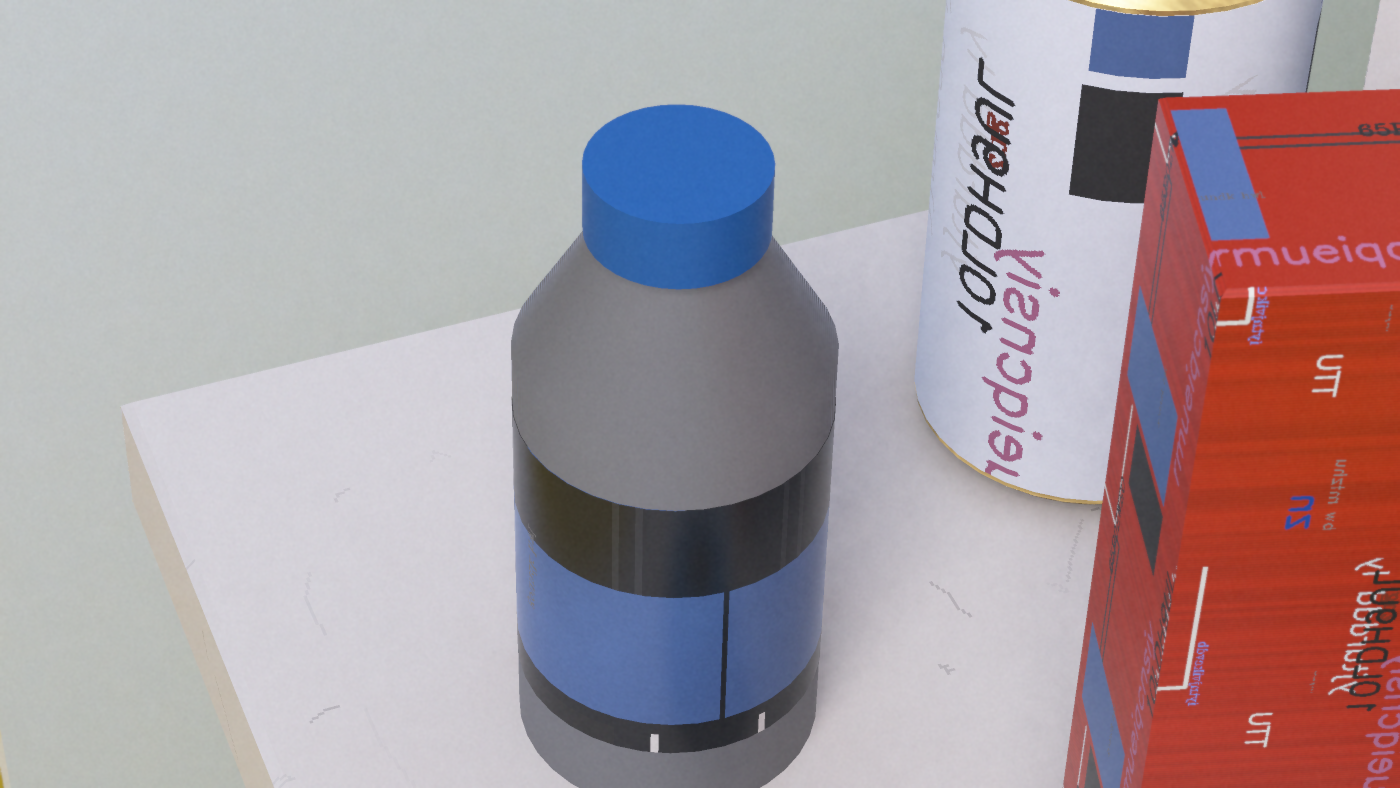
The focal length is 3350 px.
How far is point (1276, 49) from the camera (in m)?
0.57
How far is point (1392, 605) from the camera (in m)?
0.44
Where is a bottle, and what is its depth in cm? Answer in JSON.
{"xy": [672, 469], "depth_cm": 52.6}
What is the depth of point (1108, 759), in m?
0.48
